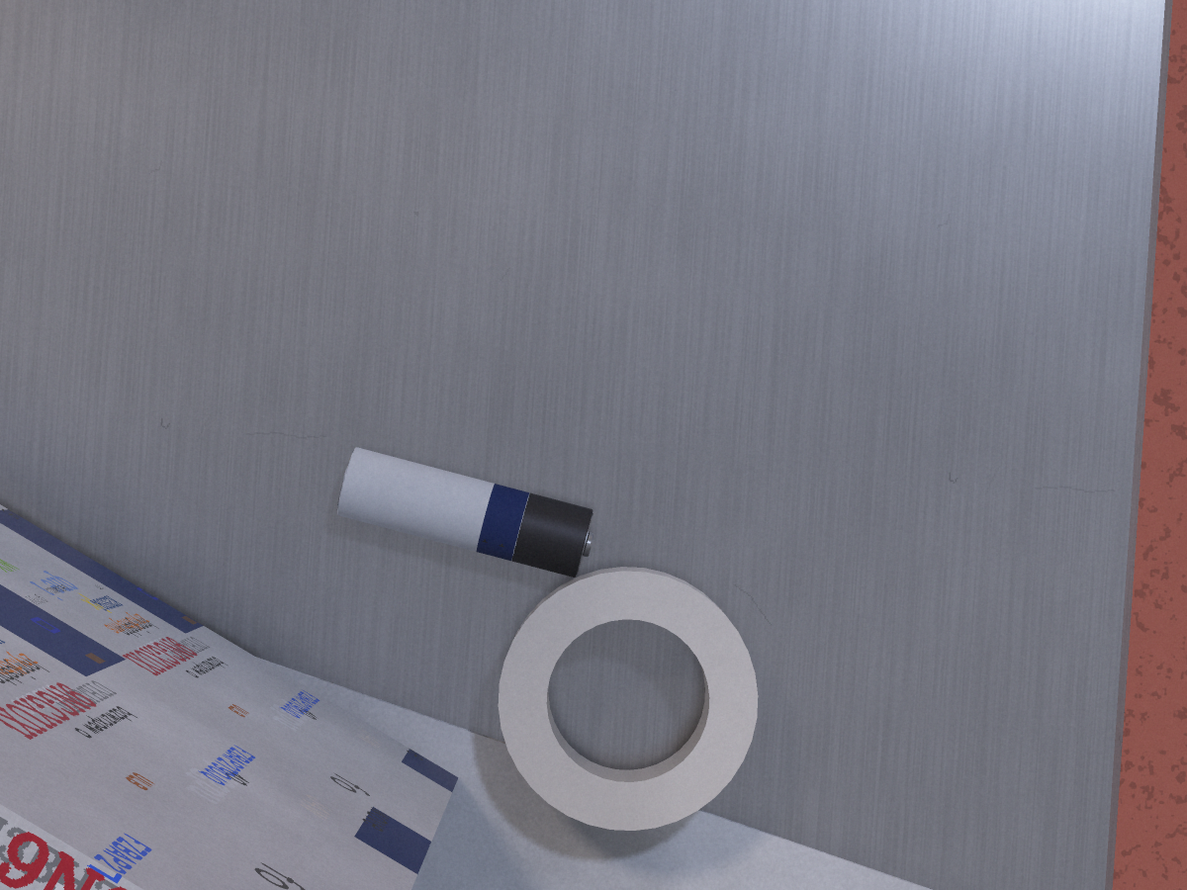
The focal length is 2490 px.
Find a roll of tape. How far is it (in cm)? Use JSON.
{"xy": [661, 781], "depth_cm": 48.9}
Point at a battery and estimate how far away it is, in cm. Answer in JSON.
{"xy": [465, 512], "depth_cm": 49.6}
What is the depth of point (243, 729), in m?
0.424
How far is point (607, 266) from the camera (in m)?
0.511
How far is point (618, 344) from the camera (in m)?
0.511
